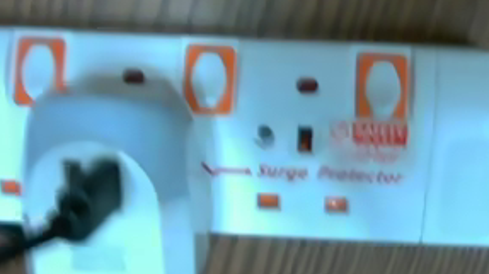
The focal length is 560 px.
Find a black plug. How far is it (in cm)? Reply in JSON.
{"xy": [89, 199], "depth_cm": 13.8}
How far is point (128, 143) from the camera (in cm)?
14.7
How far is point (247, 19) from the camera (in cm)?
19.7
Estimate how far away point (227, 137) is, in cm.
18.0
